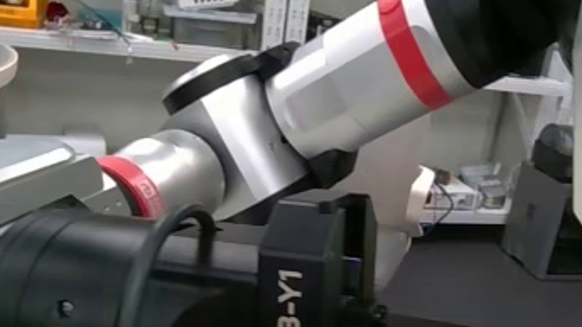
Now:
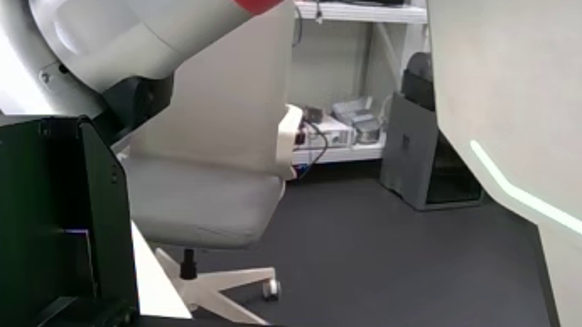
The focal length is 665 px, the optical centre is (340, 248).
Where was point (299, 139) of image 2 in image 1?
[428, 198]
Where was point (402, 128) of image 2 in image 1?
[528, 197]
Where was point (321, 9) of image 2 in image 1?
hidden
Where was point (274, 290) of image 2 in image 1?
out of view
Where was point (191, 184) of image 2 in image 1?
hidden
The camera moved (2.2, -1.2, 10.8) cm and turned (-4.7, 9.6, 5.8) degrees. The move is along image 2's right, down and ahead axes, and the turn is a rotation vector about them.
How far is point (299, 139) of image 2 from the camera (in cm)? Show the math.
Match in image 1: (428, 198)
Lens distortion: small
Without the rotation = (428, 198) rotated by (4.7, -9.6, -5.8) degrees = (308, 140)
Disparity in x = 308 - 299 = 9 px, too small to triangulate
Depth by eye ≈ 347.1 cm
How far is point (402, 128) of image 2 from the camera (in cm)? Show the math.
Match in image 1: (528, 197)
Lens distortion: small
Without the rotation = (528, 197) rotated by (4.7, -9.6, -5.8) degrees = (405, 131)
Disparity in x = 405 - 402 = 3 px, too small to triangulate
Depth by eye ≈ 348.0 cm
